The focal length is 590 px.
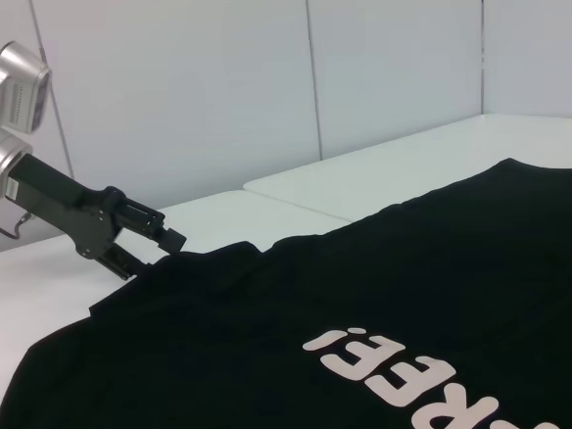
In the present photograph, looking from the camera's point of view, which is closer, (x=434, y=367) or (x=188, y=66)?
(x=434, y=367)

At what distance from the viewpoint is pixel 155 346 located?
0.44 meters

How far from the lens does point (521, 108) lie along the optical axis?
1.08 metres

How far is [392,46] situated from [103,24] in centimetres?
47.5

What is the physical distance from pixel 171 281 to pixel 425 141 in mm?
612

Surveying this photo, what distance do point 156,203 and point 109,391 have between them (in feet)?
1.62

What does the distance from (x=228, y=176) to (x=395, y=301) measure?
1.609 ft

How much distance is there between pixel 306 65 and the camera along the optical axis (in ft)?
3.06

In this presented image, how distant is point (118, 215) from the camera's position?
1.783 feet

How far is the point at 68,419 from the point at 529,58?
3.173 feet

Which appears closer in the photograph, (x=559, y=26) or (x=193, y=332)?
(x=193, y=332)

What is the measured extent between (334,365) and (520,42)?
86.1cm

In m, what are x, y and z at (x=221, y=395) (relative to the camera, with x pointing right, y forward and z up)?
(-0.040, 0.375, -0.113)

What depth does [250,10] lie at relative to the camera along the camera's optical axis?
0.87 meters

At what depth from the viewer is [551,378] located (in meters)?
0.35

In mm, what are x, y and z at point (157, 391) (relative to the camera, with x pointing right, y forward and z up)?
(-83, 387, -114)

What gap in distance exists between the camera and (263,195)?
814 millimetres

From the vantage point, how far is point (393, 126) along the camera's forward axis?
1046 millimetres

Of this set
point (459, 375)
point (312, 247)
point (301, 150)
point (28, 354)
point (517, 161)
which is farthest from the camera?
point (301, 150)

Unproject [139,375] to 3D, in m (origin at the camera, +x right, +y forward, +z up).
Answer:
(-0.099, 0.406, -0.109)

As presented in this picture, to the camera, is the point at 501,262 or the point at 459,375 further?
the point at 501,262

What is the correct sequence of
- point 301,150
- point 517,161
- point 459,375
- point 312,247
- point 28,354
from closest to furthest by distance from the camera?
point 459,375 < point 28,354 < point 312,247 < point 517,161 < point 301,150

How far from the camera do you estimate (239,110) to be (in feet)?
2.94
